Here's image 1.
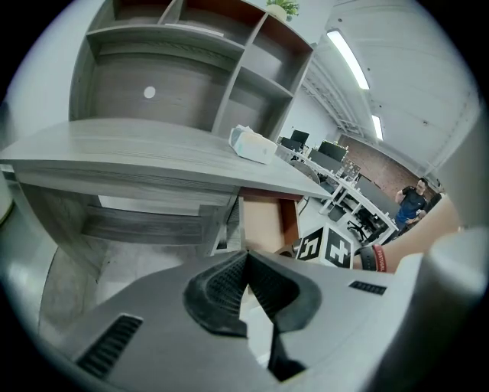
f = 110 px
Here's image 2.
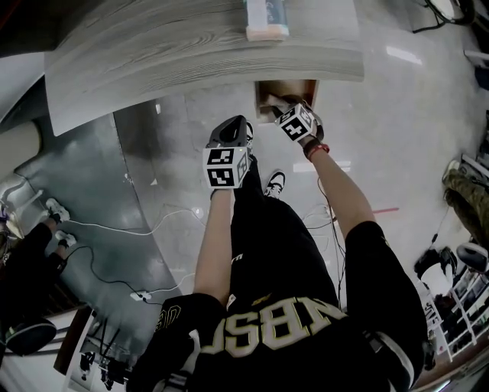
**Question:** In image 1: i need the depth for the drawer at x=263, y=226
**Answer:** Estimated at 30.4 centimetres.

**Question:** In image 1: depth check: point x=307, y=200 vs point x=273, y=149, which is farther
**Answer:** Point x=307, y=200, I'd say.

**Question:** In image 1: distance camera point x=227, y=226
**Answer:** Close to 25.6 centimetres.

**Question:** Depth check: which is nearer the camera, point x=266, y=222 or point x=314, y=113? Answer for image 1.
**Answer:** I'd say point x=266, y=222.

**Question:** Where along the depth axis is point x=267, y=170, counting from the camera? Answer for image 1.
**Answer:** It's about 23.2 centimetres away.

